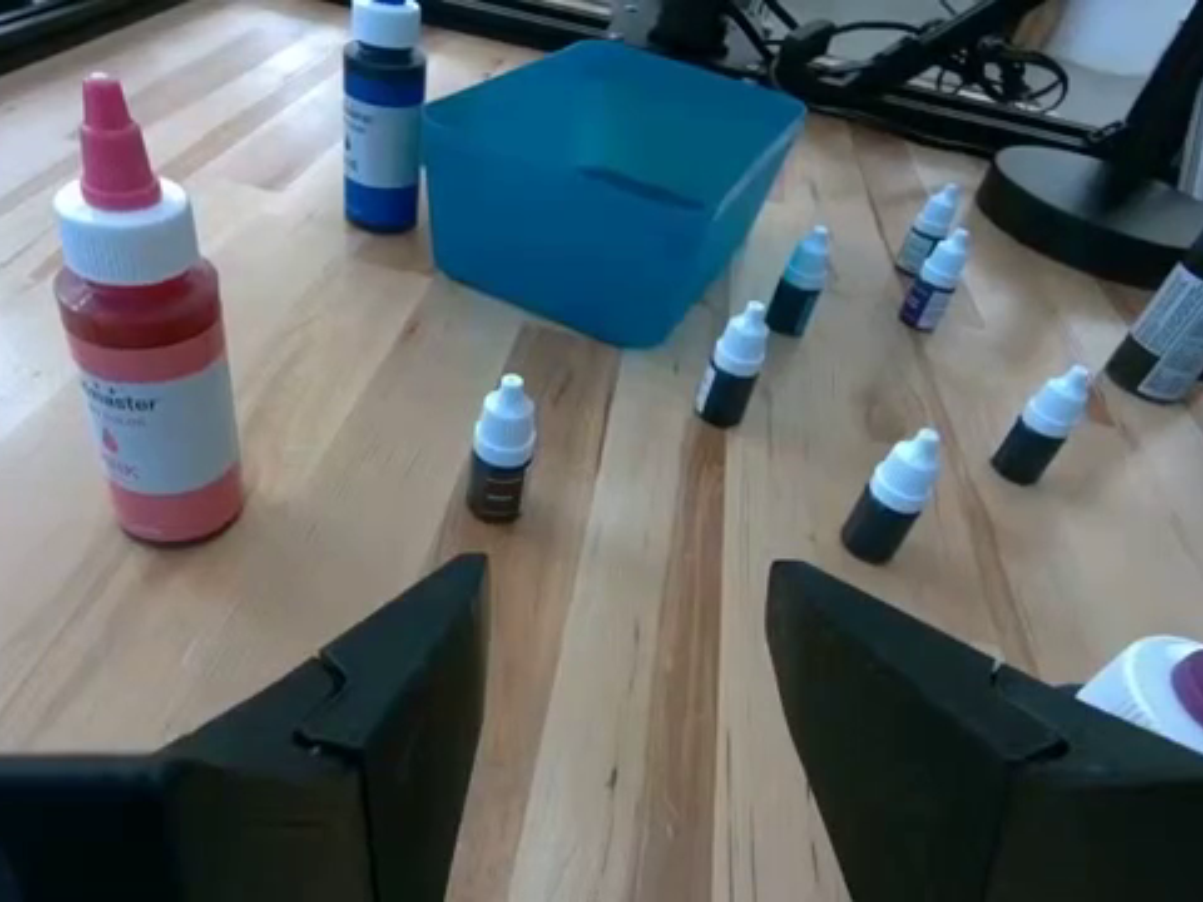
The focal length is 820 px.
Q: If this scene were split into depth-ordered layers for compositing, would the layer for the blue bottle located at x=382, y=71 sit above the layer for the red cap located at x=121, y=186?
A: No.
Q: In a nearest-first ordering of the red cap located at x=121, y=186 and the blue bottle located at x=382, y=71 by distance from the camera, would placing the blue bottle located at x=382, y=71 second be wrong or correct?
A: Correct.
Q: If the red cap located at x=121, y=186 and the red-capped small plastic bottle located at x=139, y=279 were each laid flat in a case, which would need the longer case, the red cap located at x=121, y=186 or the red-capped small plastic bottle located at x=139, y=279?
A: The red-capped small plastic bottle.
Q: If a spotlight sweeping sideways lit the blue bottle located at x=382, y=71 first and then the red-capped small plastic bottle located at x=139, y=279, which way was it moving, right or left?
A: Left.
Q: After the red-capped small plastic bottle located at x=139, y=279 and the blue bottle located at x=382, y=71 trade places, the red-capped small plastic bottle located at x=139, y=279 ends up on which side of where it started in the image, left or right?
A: Right.
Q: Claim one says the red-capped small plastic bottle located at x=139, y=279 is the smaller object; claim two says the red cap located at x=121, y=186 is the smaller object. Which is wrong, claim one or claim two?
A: Claim one.
